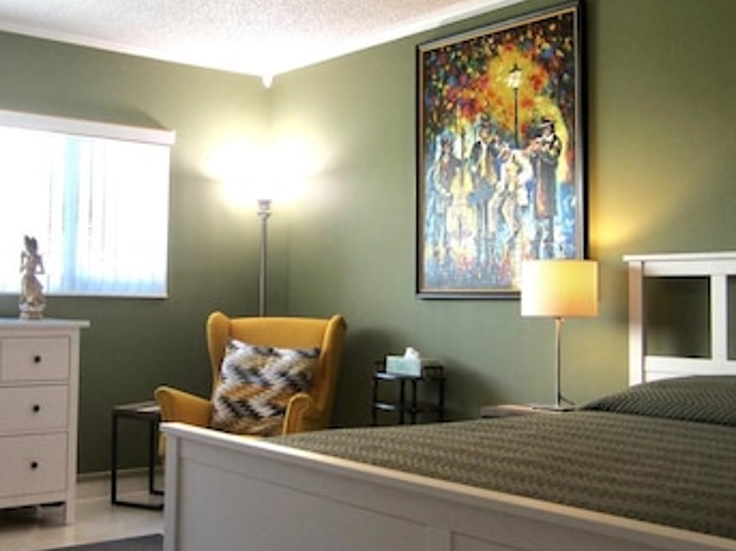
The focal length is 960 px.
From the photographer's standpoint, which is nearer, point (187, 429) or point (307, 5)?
point (187, 429)

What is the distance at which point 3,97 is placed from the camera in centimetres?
465

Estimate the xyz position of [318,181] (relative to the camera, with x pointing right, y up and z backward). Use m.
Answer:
(-0.28, 0.53, -5.37)

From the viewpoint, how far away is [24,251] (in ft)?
14.7

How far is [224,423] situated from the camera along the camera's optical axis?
455 cm

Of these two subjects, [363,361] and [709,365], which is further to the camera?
[363,361]

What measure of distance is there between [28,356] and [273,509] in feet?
8.08

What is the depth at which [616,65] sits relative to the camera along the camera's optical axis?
399cm

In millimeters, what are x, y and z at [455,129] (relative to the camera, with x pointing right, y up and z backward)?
(409, 690, -4581)

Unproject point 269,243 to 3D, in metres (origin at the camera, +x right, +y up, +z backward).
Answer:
(-0.58, 0.19, -5.63)

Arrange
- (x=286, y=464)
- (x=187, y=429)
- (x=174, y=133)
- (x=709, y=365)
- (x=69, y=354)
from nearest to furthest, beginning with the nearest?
(x=286, y=464)
(x=187, y=429)
(x=709, y=365)
(x=69, y=354)
(x=174, y=133)

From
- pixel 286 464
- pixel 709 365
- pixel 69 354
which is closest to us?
pixel 286 464

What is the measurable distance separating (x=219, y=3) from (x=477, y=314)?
6.13ft

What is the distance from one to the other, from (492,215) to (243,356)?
1.39 meters

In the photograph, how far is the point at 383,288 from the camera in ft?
16.4

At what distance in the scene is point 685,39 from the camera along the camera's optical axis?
377 cm

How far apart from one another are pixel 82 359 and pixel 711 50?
3284 millimetres

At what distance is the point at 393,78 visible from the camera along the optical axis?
194 inches

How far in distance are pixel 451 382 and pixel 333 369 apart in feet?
1.88

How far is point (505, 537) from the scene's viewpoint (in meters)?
1.61

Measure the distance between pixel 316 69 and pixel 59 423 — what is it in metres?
2.42

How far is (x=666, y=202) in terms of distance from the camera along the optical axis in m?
3.81

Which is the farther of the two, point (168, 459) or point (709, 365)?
point (709, 365)
